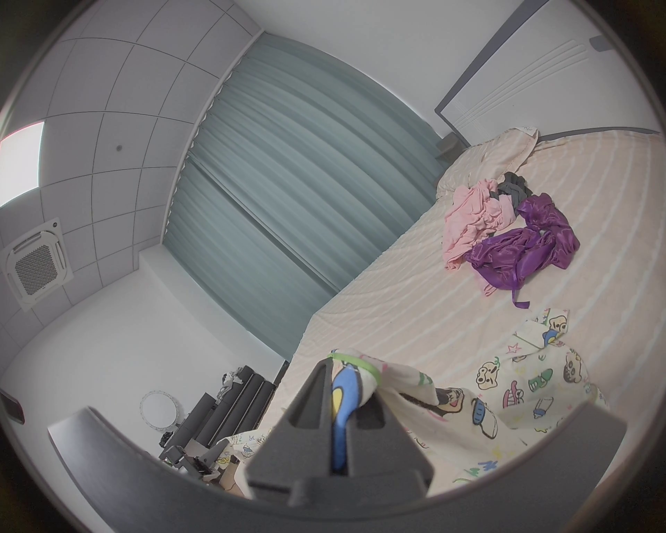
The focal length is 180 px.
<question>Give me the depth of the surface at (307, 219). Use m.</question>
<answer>1.663 metres</answer>
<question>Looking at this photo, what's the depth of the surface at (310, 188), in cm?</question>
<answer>154.8 centimetres</answer>
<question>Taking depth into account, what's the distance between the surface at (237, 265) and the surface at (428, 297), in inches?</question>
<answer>83.2 inches</answer>
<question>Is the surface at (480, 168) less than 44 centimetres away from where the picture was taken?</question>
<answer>No</answer>
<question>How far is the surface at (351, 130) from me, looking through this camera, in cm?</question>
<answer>129.5 centimetres</answer>
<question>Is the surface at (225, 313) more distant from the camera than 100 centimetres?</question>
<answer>Yes</answer>
